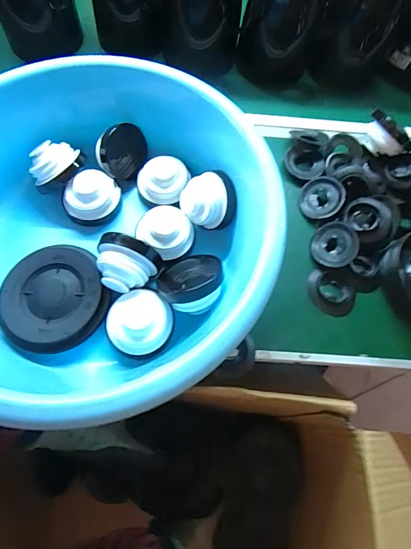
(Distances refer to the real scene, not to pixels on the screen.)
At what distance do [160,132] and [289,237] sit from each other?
23.3cm

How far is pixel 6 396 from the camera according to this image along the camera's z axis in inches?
11.12

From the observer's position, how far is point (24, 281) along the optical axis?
41.2 cm

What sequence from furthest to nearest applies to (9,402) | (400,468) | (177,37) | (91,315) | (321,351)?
1. (177,37)
2. (400,468)
3. (321,351)
4. (91,315)
5. (9,402)

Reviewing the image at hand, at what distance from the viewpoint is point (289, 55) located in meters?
0.567

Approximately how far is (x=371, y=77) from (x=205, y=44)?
29.9cm

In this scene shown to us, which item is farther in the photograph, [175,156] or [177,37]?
[177,37]

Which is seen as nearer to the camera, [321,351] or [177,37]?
[321,351]

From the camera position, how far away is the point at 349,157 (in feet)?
1.692

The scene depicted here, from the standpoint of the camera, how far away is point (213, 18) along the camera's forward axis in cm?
51.9

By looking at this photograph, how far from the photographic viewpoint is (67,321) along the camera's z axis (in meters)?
0.405

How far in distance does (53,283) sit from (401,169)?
1.645 feet

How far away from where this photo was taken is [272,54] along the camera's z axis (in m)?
0.571

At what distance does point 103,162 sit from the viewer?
451mm

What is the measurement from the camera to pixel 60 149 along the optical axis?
43.9 cm

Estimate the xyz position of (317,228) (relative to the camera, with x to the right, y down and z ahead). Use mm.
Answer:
(156, -69, 497)

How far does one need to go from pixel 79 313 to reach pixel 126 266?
0.075 metres

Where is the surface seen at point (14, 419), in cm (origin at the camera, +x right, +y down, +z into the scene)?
(-13.7, 9.9, 27.6)

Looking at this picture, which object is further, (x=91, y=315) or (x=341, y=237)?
(x=341, y=237)

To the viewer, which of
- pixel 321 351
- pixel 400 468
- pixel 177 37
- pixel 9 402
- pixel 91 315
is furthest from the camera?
pixel 177 37

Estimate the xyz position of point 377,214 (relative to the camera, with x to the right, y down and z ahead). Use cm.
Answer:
(22.5, -8.3, 46.5)

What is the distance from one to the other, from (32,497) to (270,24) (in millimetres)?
818

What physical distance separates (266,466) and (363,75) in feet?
2.181
